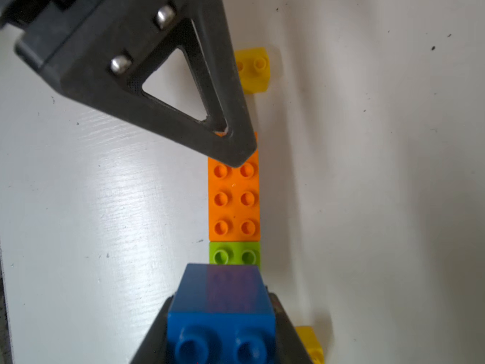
Right now, the blue brick at pixel (221, 317) is 1 inch from the gripper tips.
In the gripper's forward direction, the gap from the tips to the lime-green brick at pixel (228, 252) measures 2 inches.
